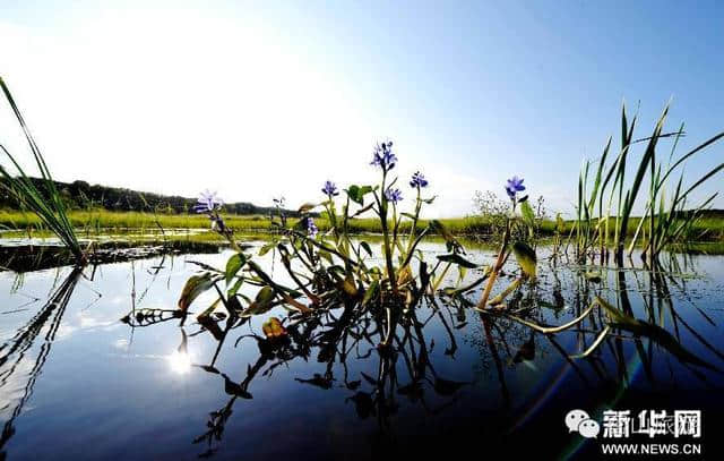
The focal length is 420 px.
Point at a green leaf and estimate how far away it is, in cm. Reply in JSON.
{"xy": [651, 333], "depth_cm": 48.4}
